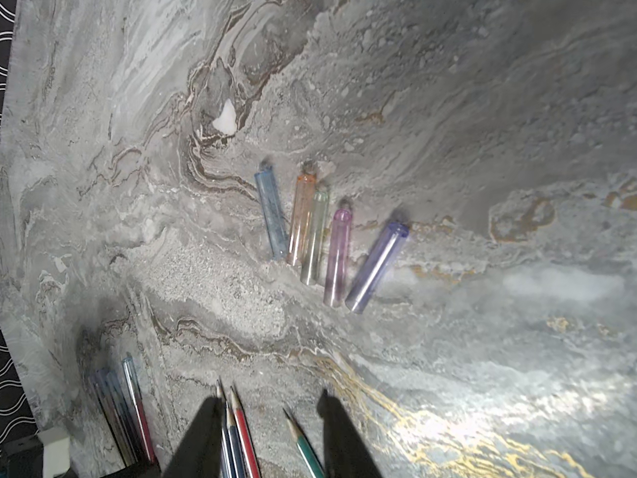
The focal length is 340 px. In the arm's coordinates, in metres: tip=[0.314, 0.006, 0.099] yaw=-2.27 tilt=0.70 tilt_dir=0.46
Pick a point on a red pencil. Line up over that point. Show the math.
Red pencil: pixel (236, 403)
Spot straight below the gripper: (392, 305)
Error right in the image ≈ -0.111 m
Error up in the image ≈ -0.106 m
Image right, in the arm's axes = (cos(yaw), sin(yaw)) = (cos(-2.27), sin(-2.27)) = (-0.644, -0.765)
Image up, in the arm's axes = (-sin(yaw), cos(yaw)) = (0.765, -0.644)
Move = error right × image right + error up × image up = -0.111 × (-0.644, -0.765) + (-0.106) × (0.765, -0.644) = (-0.010, 0.153) m
New position = tip + move = (0.314, 0.006) + (-0.010, 0.153) = (0.304, 0.159) m
Distance to move = √((-0.010)² + 0.153²) = 0.153 m
Lined up already (within 0.02 m)? 0.153 ≥ 0.02, so no
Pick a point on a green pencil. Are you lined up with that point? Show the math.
Green pencil: pixel (307, 452)
Spot straight below the gripper: (392, 305)
Error right in the image ≈ -0.047 m
Error up in the image ≈ -0.109 m
Image right, in the arm's axes = (cos(yaw), sin(yaw)) = (cos(-2.27), sin(-2.27)) = (-0.644, -0.765)
Image up, in the arm's axes = (-sin(yaw), cos(yaw)) = (0.765, -0.644)
Move = error right × image right + error up × image up = -0.047 × (-0.644, -0.765) + (-0.109) × (0.765, -0.644) = (-0.053, 0.106) m
New position = tip + move = (0.314, 0.006) + (-0.053, 0.106) = (0.261, 0.112) m
Distance to move = √((-0.053)² + 0.106²) = 0.119 m
Lined up (within 0.02 m)? 0.119 ≥ 0.02, so no
